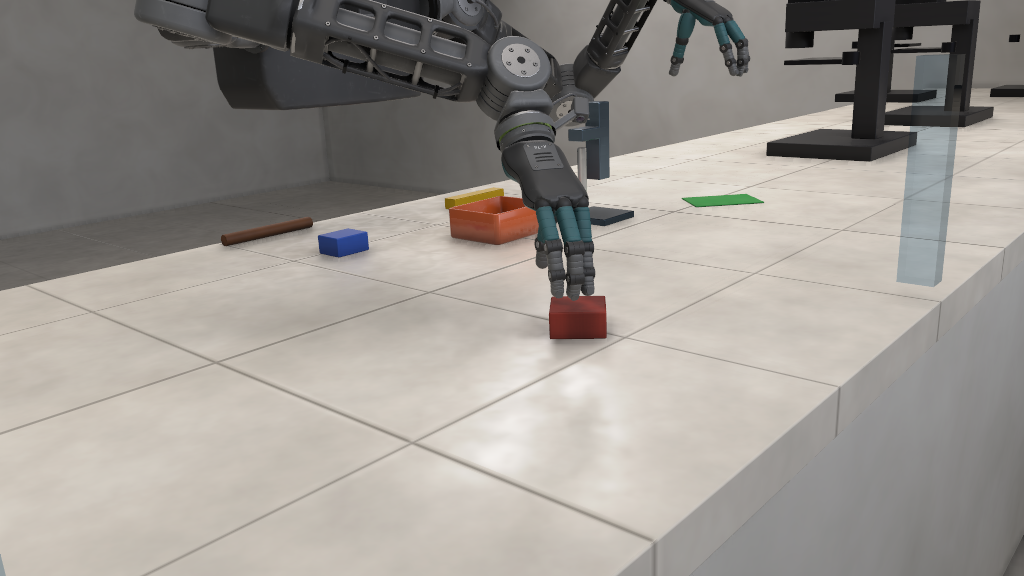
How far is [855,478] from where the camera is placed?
0.890 m

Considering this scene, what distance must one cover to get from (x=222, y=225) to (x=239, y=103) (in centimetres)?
479.3

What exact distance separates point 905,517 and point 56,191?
6.224m

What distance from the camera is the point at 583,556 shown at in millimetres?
506

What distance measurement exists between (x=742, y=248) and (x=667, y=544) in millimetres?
760

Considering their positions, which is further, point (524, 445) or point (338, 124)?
point (338, 124)

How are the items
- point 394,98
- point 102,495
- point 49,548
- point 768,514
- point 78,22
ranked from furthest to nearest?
point 78,22
point 394,98
point 768,514
point 102,495
point 49,548

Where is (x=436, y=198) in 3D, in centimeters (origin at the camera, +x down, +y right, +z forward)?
(-18.6, -15.7, 173.6)

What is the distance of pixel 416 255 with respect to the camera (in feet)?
4.147

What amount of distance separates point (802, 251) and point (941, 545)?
0.509m

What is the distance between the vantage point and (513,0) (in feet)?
18.961

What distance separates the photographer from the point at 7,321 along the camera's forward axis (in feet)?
3.371

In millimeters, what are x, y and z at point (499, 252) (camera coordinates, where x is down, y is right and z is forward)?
(-54, -19, 1259)

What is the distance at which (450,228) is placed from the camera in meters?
1.361

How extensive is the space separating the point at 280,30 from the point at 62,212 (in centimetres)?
596.4

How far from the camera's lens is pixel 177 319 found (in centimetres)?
100.5

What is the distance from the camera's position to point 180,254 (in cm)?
134.0

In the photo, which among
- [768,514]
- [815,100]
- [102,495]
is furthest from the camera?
[815,100]

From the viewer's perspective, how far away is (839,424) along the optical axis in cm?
74.6

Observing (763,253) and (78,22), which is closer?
(763,253)

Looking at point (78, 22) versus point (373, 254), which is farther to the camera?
point (78, 22)

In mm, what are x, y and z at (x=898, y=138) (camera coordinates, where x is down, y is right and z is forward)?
(-373, 965, 2082)

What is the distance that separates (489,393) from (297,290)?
45.2cm
